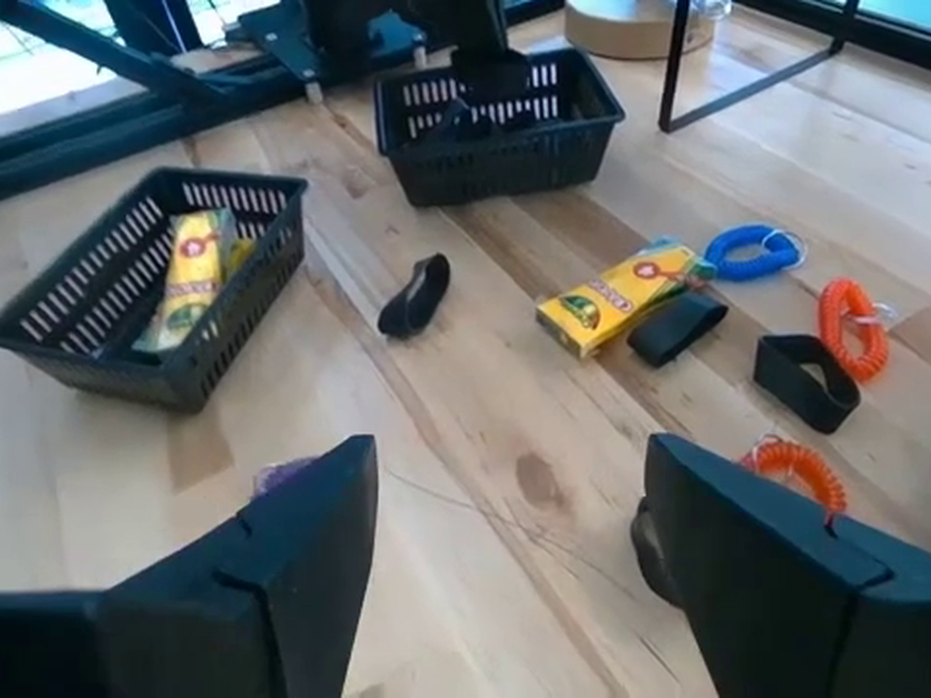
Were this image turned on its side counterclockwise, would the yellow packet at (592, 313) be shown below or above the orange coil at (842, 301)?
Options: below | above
below
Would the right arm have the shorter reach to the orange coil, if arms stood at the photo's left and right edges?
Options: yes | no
yes
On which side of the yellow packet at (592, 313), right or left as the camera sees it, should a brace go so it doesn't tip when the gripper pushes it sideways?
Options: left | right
right
